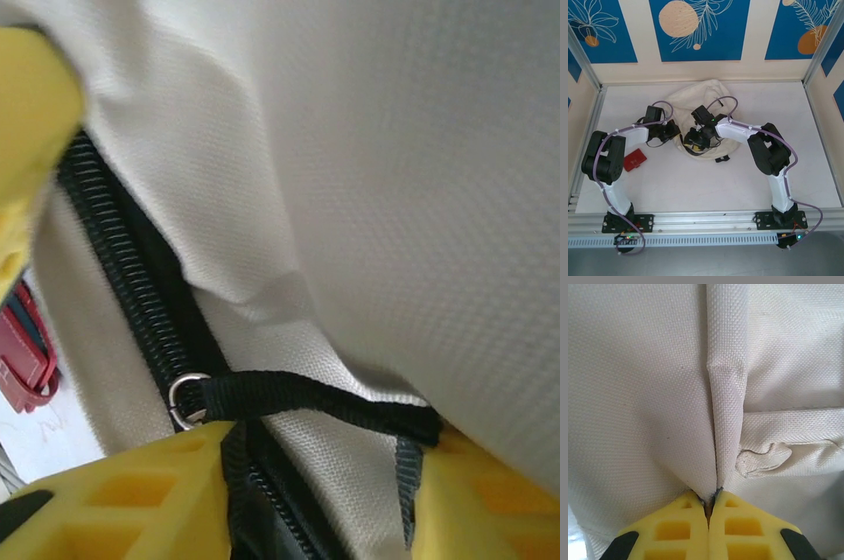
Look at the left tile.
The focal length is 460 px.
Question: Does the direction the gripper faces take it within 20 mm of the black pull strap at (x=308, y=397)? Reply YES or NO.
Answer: YES

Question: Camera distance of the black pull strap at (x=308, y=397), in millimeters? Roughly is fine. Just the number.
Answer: 93

